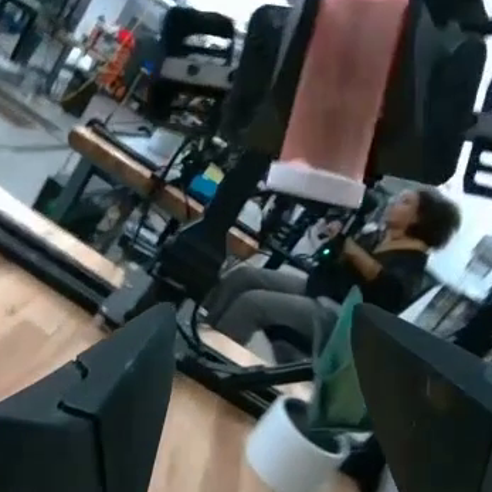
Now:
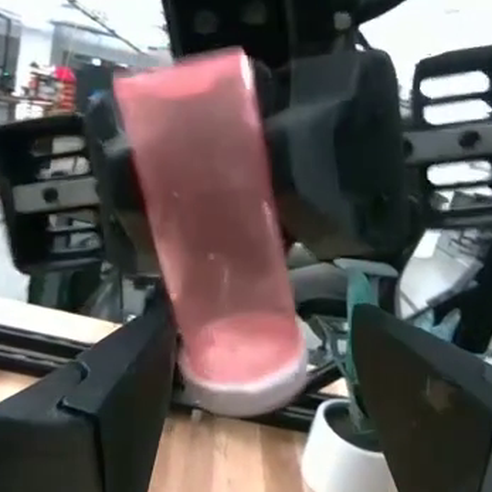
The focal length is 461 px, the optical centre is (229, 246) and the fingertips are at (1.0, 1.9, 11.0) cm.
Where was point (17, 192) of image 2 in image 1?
[167, 62]
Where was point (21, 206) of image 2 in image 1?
[167, 72]
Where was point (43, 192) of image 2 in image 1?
[188, 67]
